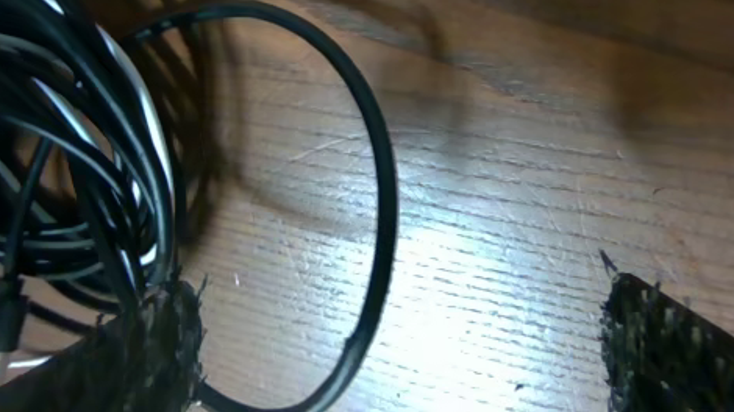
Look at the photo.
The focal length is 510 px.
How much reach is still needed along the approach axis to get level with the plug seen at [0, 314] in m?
0.054
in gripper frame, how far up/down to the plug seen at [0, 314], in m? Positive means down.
0.049
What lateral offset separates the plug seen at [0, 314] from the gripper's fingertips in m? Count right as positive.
-0.129
